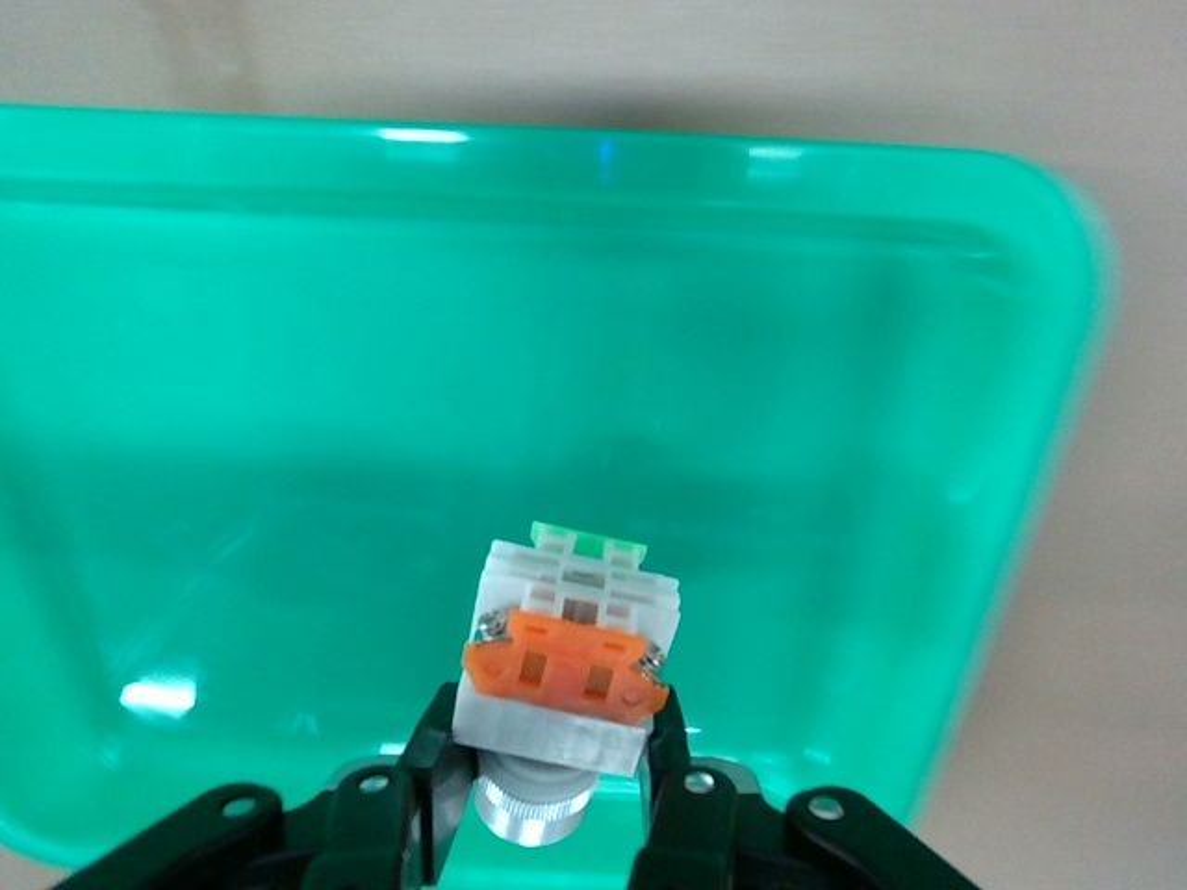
Q1. Suppose a camera move to centre the green tray at (316,353) is too small. Which side of centre will the green tray at (316,353) still be on, right or left? Answer in JSON.
A1. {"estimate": "left"}

Q2. Is a leftward sweep from the image centre the one that risks meeting the green tray at (316,353)? Answer in JSON.
A2. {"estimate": "yes"}

